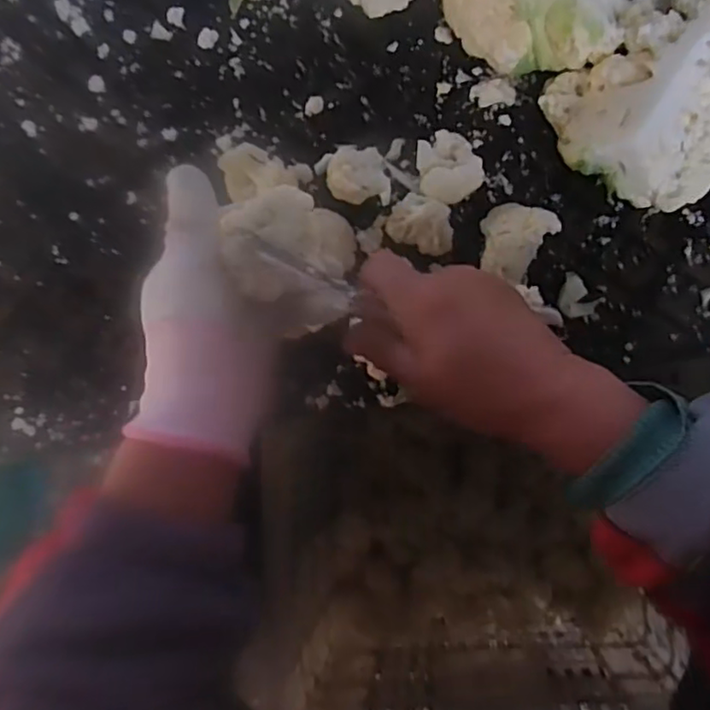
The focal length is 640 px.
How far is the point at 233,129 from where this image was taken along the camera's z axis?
1.447ft

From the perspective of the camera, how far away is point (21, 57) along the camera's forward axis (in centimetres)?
46.4

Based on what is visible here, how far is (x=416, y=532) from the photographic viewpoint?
2.326 ft

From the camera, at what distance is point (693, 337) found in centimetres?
41.4

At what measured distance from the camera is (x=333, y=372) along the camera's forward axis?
0.437 metres

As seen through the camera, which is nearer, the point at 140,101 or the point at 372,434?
the point at 140,101

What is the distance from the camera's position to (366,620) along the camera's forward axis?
0.718m

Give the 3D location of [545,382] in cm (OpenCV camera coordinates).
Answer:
(8.6, 1.2, 28.3)

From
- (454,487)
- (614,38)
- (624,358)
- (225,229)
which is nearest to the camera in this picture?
(225,229)

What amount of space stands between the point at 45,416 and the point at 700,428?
39.5cm

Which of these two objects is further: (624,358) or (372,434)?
(372,434)

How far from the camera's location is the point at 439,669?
0.649 meters

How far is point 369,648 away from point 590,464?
19.68 inches

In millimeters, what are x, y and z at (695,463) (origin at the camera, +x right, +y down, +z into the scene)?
(139, 44, 255)

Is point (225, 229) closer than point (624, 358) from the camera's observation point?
Yes

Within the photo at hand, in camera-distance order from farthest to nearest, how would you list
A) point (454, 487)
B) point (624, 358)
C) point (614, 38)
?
point (454, 487) > point (624, 358) > point (614, 38)

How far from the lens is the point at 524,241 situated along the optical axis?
397 mm

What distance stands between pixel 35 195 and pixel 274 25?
204mm

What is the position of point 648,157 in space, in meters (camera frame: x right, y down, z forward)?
(0.174, -0.117, 0.358)

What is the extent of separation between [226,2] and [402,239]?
8.50 inches

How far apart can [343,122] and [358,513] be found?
438 mm

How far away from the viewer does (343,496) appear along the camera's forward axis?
27.81 inches

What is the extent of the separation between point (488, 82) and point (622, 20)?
94 millimetres
